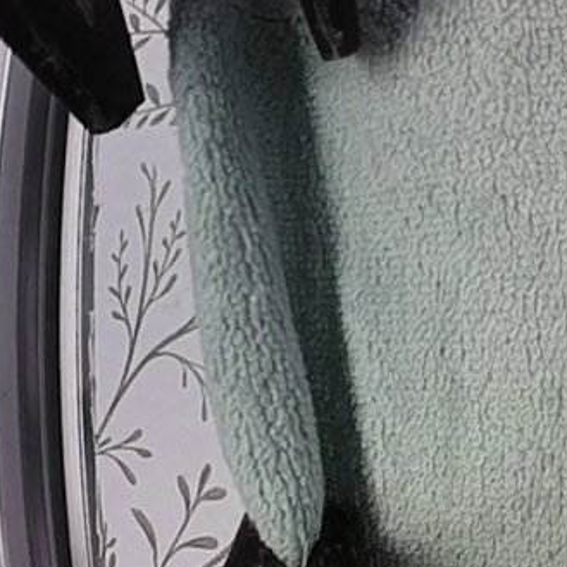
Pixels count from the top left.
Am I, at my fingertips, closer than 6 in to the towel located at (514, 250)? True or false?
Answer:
true
